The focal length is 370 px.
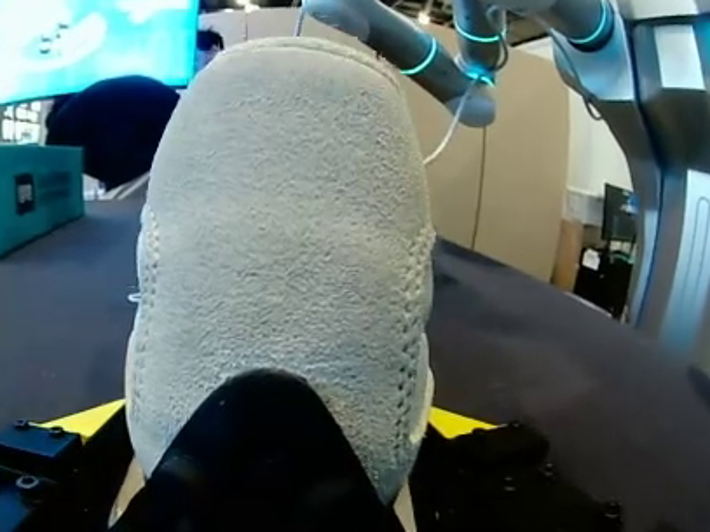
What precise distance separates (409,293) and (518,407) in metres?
0.144

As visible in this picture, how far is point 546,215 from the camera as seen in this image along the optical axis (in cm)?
261.8

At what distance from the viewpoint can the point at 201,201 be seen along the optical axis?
6.2cm

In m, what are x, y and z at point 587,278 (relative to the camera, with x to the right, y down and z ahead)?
(1.693, 0.081, 2.277)

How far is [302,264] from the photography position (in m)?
0.062

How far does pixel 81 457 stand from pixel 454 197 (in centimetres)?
253.9

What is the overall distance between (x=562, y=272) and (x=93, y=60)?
10.691ft

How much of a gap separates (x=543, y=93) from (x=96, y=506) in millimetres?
3053

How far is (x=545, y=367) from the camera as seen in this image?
0.690ft

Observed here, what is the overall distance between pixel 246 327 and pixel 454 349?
19.2 cm

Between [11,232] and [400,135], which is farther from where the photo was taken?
[11,232]

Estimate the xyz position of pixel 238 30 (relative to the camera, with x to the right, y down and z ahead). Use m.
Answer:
(-0.643, -1.478, 1.877)

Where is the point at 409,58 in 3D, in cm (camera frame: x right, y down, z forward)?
(9.4, -29.9, 47.7)

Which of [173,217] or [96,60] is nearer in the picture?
[173,217]

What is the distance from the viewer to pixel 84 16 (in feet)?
3.164

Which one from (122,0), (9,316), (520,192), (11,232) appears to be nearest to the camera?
(9,316)

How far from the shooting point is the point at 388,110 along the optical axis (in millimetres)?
71

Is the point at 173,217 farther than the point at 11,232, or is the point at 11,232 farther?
the point at 11,232

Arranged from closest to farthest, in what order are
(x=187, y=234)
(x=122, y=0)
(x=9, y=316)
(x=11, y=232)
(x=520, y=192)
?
(x=187, y=234) < (x=9, y=316) < (x=11, y=232) < (x=122, y=0) < (x=520, y=192)

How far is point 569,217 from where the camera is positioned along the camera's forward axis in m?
2.647

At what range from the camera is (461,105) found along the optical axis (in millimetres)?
513

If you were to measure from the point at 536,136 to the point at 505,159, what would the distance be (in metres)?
0.359

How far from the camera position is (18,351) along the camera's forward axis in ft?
0.461
